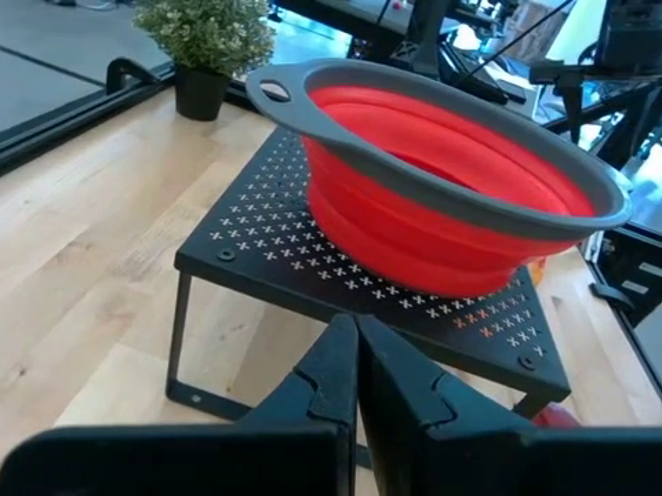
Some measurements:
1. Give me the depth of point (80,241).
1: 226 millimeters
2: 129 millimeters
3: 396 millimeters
3
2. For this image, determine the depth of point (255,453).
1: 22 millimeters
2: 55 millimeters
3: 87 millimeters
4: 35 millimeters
4
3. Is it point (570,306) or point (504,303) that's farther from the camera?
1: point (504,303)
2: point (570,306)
2
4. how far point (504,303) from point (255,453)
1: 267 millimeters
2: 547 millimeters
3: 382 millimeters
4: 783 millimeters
1
